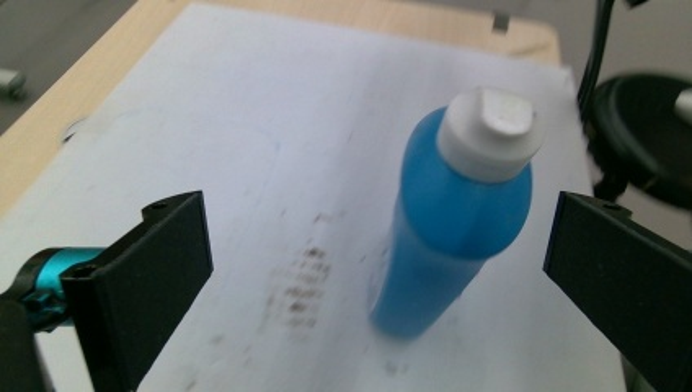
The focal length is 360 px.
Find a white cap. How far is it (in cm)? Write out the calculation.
Position in the image: (488, 136)
Edge pixels: (444, 119), (535, 151)
Size in the image = √((535 - 444)² + (151 - 119)²) = 96 px
True size ≈ 3.2 cm
Distance = focal length × true size / size in the image = 360 × 3.2 / 96 = 12.0 cm
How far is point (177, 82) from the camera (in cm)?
39.5
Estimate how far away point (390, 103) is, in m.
0.390
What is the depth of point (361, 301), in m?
0.274
